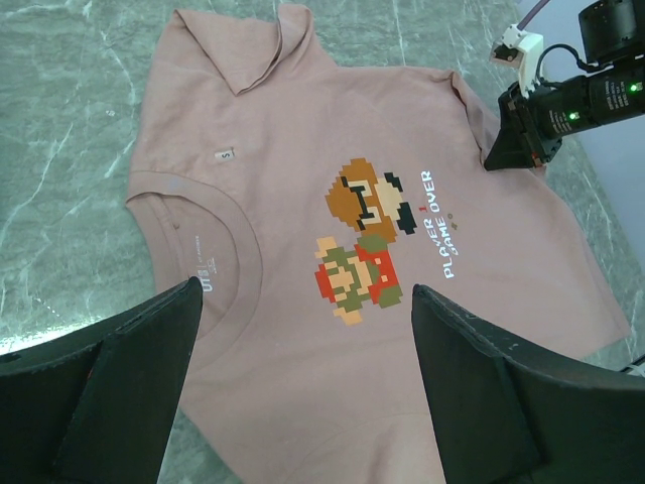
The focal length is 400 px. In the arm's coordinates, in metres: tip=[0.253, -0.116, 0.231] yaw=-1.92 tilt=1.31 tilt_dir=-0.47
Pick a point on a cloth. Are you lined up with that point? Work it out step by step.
Cloth: at (316, 187)
Where the gripper would land, going straight down: (204, 355)
Gap right in the picture ≈ 0.097 m
Gap up in the picture ≈ 0.186 m
Picture right, in the arm's axes = (cos(yaw), sin(yaw)) = (cos(-1.92), sin(-1.92)) = (-0.342, -0.940)
Picture up, in the arm's axes = (-sin(yaw), cos(yaw)) = (0.940, -0.342)
Move = gap right × picture right + gap up × picture up = 0.097 × (-0.342, -0.940) + 0.186 × (0.940, -0.342) = (0.142, -0.155) m
Target = tip + move = (0.253, -0.116) + (0.142, -0.155) = (0.395, -0.271) m
Length of the move = √(0.142² + (-0.155)²) = 0.210 m
Lined up (within 0.02 m)? 0.210 ≥ 0.02, so no
